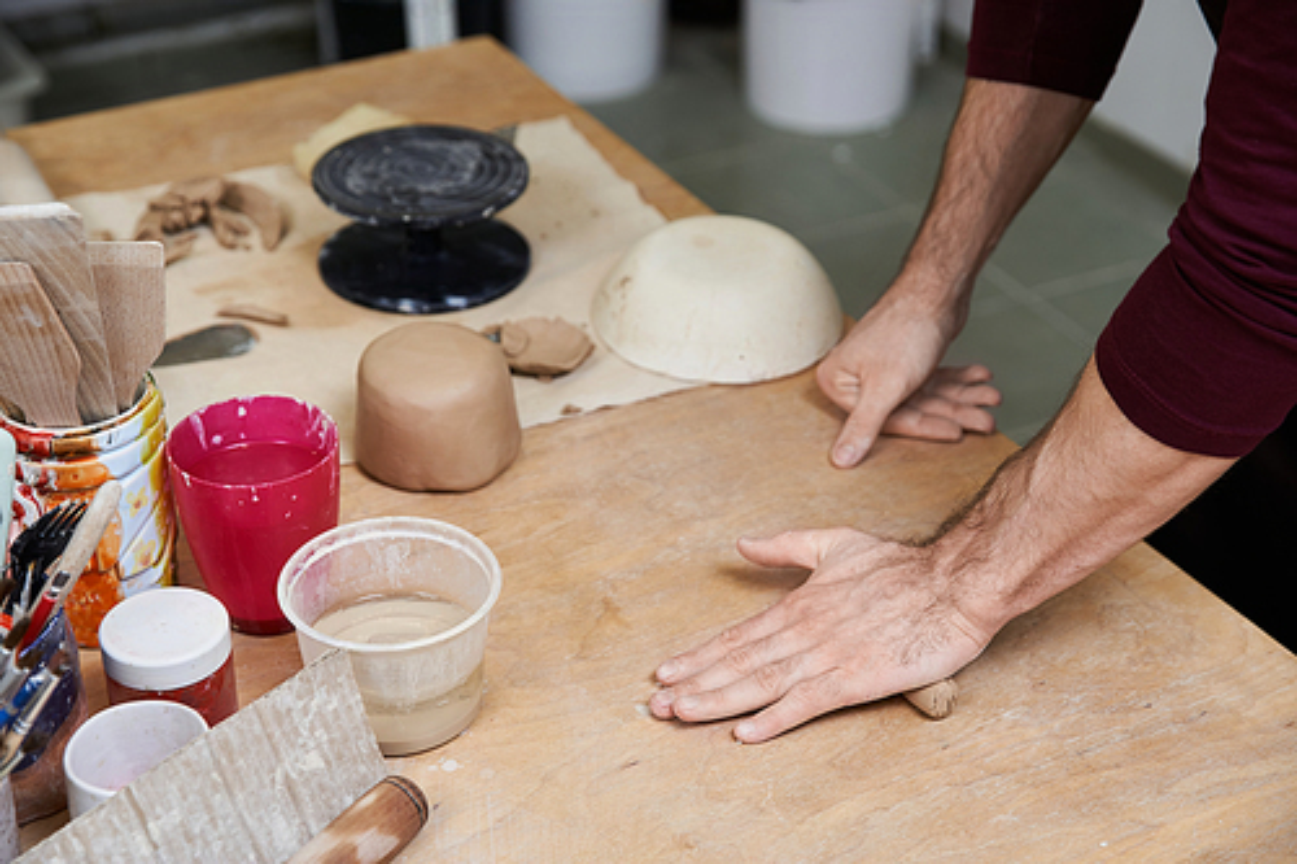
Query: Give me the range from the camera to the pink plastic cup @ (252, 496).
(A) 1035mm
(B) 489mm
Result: (A)
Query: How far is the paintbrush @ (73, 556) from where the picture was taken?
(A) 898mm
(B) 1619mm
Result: (A)
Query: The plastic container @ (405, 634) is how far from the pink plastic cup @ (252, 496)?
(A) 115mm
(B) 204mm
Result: (A)
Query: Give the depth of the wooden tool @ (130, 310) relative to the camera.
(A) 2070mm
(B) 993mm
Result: (B)
